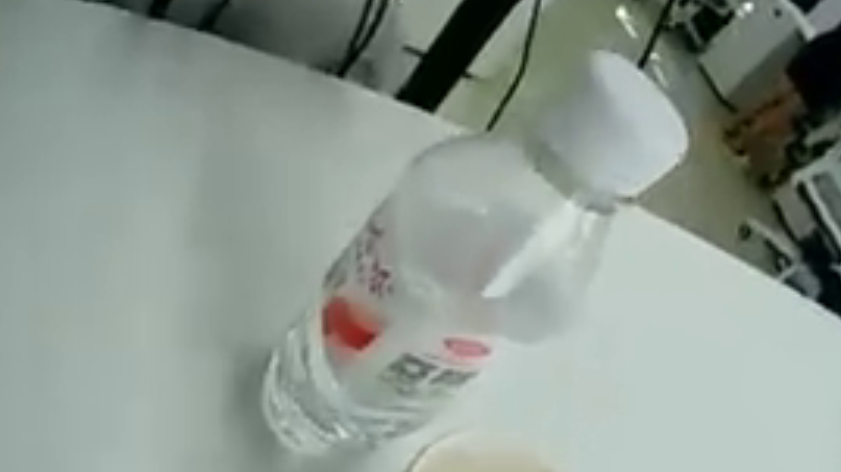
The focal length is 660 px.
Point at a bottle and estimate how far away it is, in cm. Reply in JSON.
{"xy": [476, 257], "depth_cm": 15.5}
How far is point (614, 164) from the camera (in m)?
0.132
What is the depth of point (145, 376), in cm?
23.4
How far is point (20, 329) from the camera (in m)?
0.219
